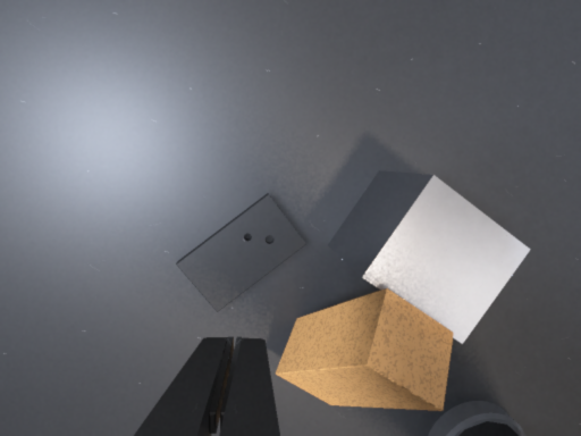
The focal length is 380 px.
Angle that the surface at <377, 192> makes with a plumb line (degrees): 0
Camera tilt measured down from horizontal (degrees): 78
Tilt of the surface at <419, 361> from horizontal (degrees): 37
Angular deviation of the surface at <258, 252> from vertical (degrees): 90
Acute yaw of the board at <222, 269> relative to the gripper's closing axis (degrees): 39
